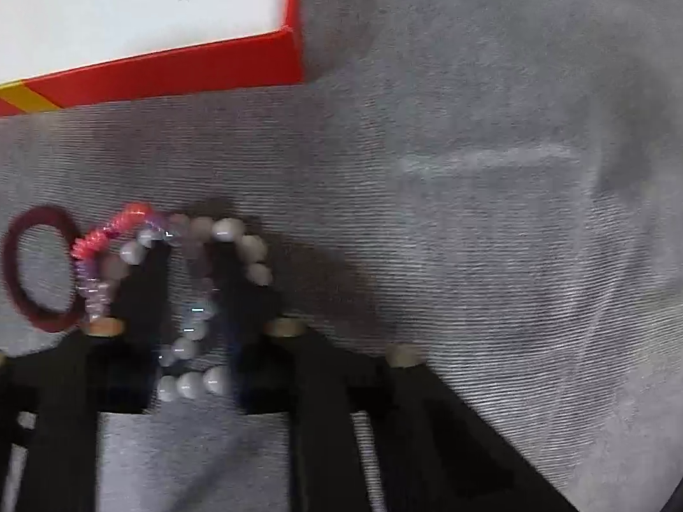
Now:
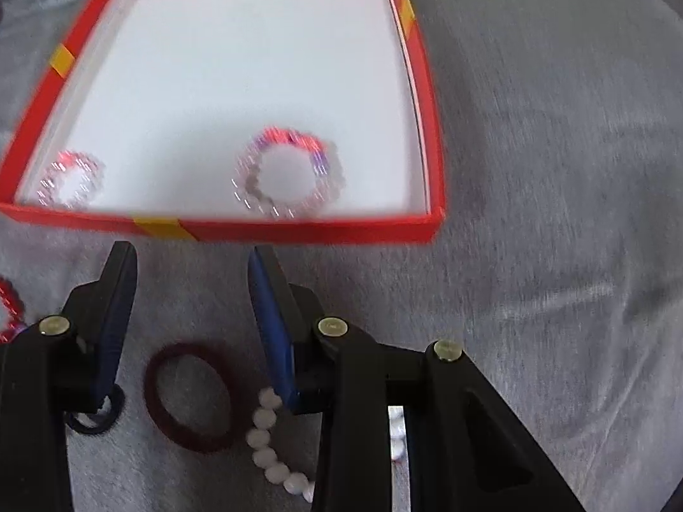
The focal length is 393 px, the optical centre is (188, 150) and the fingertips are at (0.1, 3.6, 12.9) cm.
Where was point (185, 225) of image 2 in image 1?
[33, 86]
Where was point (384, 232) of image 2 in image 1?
[233, 65]
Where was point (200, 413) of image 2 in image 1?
[51, 287]
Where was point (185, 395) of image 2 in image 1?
[40, 270]
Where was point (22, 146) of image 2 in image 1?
out of view
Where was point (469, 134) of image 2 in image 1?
out of view
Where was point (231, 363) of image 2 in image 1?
[77, 225]
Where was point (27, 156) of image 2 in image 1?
out of view
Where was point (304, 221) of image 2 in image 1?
[140, 60]
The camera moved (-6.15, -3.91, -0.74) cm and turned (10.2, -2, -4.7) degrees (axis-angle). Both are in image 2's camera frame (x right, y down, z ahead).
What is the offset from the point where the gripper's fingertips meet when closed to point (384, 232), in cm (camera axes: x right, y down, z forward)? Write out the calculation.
In image 1: (233, 65)
Lens distortion: too large to triangulate
Depth by eye: about 15.0 cm
Right of the camera: about 8.4 cm
Down from the camera: about 3.5 cm
Offset = (right, down, depth) - fingertips = (8.4, 3.5, 15.0) - (0.1, 3.6, 12.9) = (8.3, -0.1, 2.1) cm
Between the fingers? no
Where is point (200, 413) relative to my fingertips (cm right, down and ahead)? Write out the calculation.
In image 1: (51, 287)
Lens distortion: too large to triangulate
Depth by eye: about 14.6 cm
Right of the camera: about 0.5 cm
Down from the camera: about 11.7 cm
Offset = (right, down, depth) - fingertips = (0.5, 11.7, 14.6) - (0.1, 3.6, 12.9) = (0.4, 8.1, 1.7) cm
Between the fingers? no
